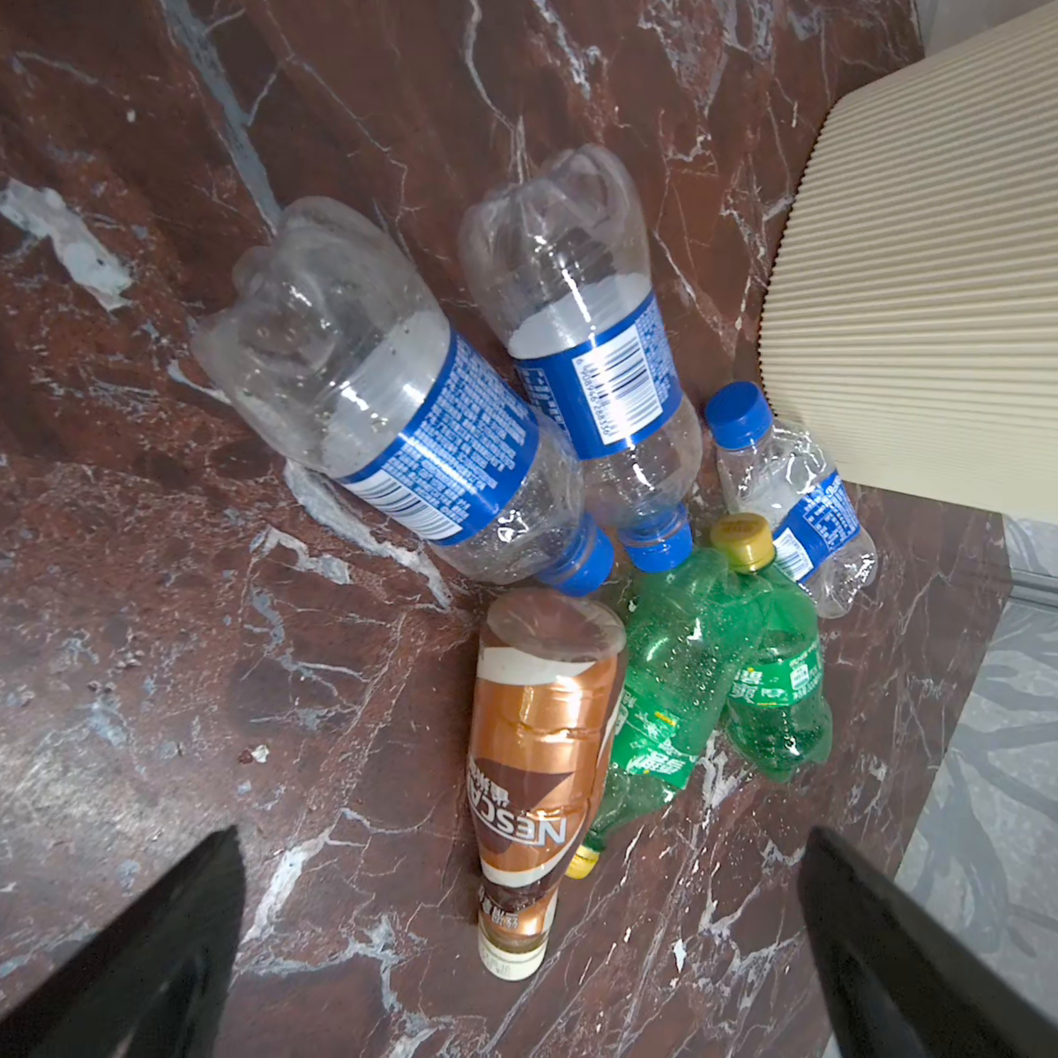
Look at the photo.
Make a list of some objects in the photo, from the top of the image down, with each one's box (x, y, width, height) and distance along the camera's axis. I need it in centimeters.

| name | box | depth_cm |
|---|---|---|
| clear plastic bottle | [460, 145, 243, 427] | 18.3 |
| clear plastic bottle | [192, 197, 421, 397] | 14.0 |
| clear plastic bottle | [705, 382, 172, 237] | 32.4 |
| green plastic bottle | [711, 513, 121, 269] | 33.3 |
| green plastic bottle | [567, 548, 193, 330] | 26.8 |
| brown Nescafe bottle | [466, 588, 160, 392] | 20.9 |

